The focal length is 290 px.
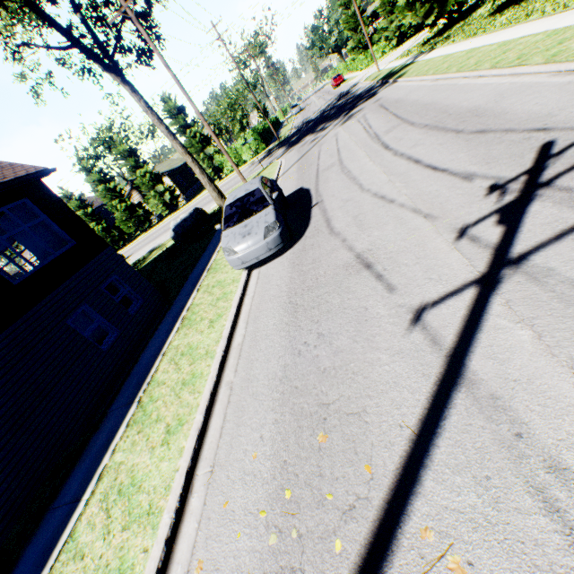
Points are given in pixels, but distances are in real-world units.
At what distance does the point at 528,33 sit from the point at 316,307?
43.6 ft

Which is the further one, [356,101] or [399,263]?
[356,101]

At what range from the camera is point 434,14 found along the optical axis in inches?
864

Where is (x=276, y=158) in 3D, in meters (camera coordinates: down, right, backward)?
(-10.50, -0.84, -23.41)

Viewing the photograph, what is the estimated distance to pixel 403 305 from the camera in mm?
4051

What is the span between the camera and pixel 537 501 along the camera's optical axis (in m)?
2.01

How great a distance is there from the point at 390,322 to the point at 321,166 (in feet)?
35.2

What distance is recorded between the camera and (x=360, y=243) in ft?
19.6

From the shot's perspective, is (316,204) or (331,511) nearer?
(331,511)

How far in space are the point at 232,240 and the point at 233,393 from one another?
14.3ft

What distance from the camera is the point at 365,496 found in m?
2.60

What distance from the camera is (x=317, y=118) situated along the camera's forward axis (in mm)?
28984

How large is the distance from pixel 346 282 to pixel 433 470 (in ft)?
10.6

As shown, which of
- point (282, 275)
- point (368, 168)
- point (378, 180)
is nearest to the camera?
point (282, 275)

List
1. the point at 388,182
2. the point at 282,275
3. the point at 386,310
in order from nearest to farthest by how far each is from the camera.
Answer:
the point at 386,310, the point at 282,275, the point at 388,182

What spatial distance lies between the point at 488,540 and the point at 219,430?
330 centimetres

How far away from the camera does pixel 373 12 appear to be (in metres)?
46.4

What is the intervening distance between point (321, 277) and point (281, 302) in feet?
3.24

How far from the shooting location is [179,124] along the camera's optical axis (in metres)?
33.1

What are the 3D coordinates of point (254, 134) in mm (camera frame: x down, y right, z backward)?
(-17550, -3757, -32938)

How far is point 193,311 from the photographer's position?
8055 mm

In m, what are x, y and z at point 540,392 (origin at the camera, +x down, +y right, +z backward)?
(0.90, 2.17, -2.45)

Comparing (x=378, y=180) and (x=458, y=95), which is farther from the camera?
(x=458, y=95)
